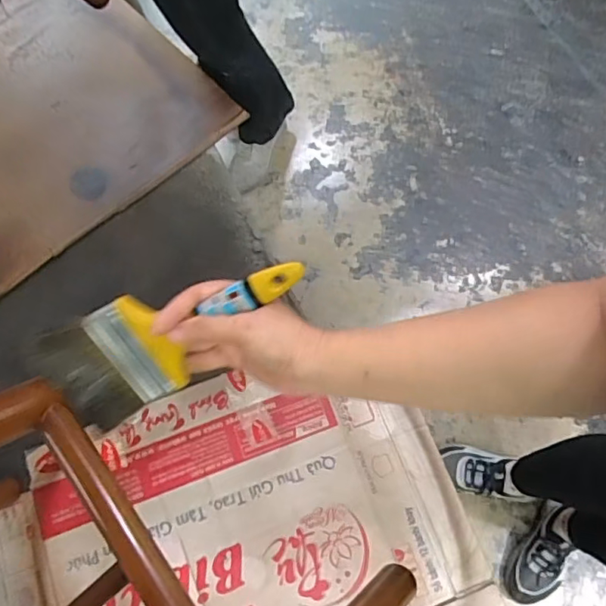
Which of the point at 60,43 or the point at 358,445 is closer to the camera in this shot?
the point at 358,445

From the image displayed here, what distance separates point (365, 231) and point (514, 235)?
1.245 ft

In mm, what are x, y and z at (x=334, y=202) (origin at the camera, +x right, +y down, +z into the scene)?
(85, -269, 1449)

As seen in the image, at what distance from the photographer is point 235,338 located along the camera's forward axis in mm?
421

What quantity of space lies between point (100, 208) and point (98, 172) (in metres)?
0.067

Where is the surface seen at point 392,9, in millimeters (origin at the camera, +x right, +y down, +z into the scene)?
(264, -869, 1605)

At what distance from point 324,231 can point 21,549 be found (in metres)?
0.956

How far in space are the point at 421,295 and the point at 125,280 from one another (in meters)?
0.735

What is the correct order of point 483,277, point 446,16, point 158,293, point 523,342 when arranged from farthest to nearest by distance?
point 446,16, point 483,277, point 158,293, point 523,342

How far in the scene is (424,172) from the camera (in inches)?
57.28

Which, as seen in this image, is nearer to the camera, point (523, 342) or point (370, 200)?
point (523, 342)

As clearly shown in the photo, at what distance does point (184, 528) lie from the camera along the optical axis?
2.753 feet

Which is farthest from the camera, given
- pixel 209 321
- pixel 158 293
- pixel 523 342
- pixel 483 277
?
pixel 483 277

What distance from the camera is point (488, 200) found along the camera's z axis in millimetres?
1423

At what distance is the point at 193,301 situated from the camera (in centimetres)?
44.3

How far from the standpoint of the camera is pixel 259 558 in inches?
32.48

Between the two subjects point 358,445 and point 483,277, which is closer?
point 358,445

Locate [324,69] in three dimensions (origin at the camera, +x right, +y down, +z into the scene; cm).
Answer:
(6.1, -66.8, 155.0)

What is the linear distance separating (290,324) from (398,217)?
106.0 cm

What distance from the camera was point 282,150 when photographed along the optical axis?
149.1 centimetres

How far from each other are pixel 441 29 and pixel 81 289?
50.31 inches

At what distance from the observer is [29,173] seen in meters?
0.984

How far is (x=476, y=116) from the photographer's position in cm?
149.3
